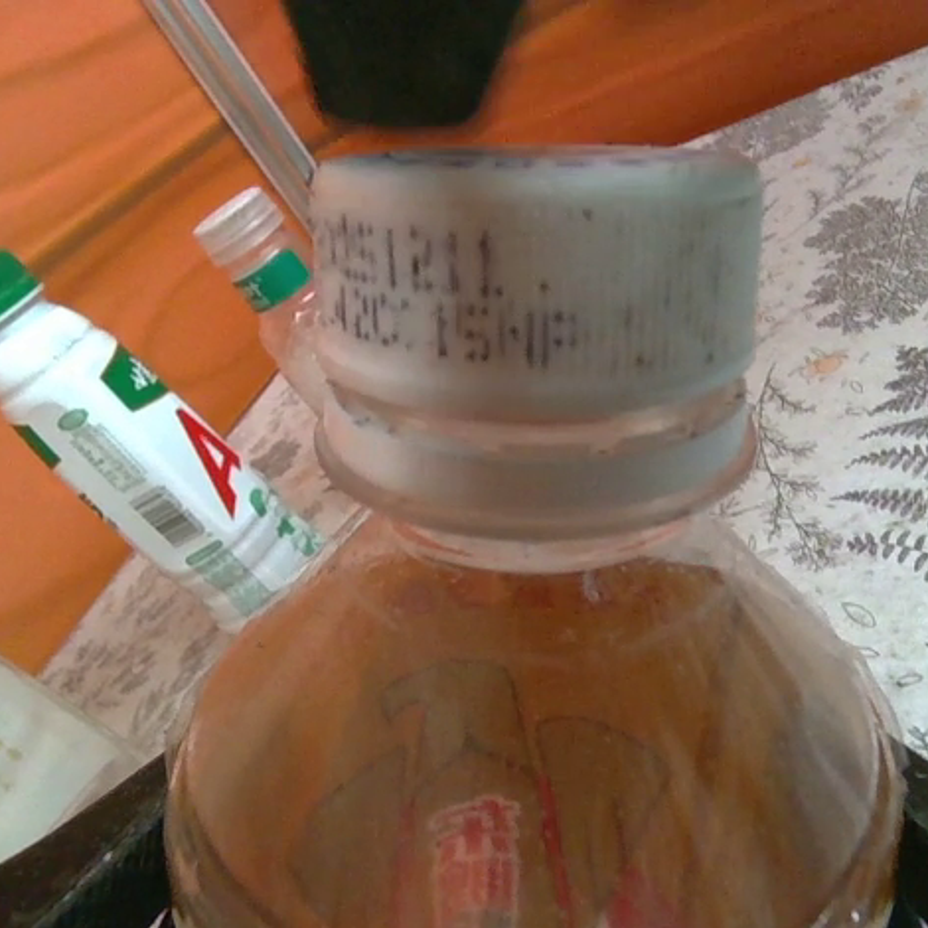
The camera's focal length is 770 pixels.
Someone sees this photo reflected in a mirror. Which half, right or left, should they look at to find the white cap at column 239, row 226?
right
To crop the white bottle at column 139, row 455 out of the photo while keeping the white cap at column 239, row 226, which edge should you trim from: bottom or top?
bottom
